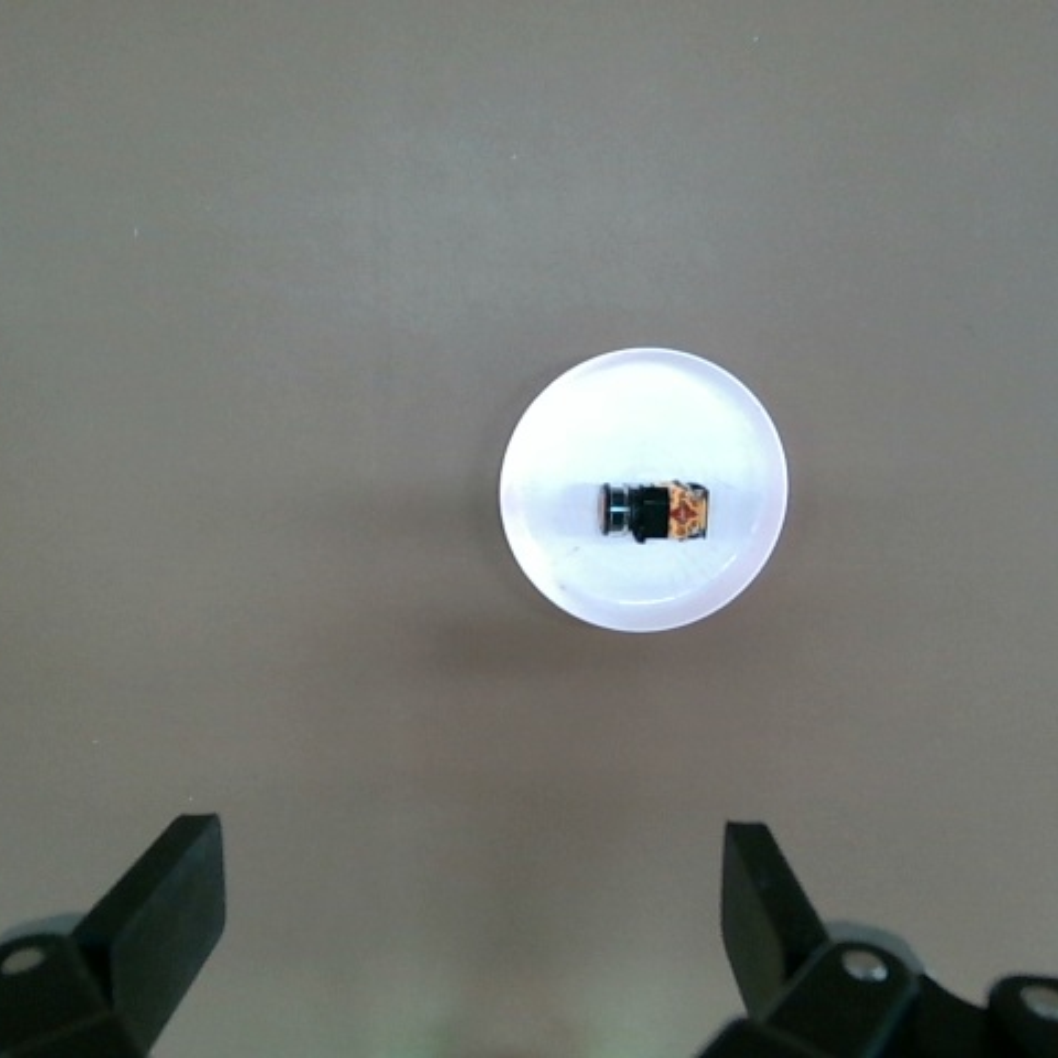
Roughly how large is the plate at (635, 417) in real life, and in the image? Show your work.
Actual size ≈ 18.4 cm
Edges: (501, 490), (785, 490)
Apparent size = 785 − 501 = 284 px
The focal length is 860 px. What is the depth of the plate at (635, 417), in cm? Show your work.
Depth = focal length × actual size ÷ apparent size = 860 × 18.4 ÷ 284 = 55.7 cm
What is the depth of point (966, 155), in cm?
52.3
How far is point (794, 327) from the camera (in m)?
0.544
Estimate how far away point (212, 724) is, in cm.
60.0
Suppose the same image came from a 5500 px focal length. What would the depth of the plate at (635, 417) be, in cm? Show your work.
Depth = focal length × actual size ÷ apparent size = 5500 × 18.4 ÷ 284 = 356.3 cm
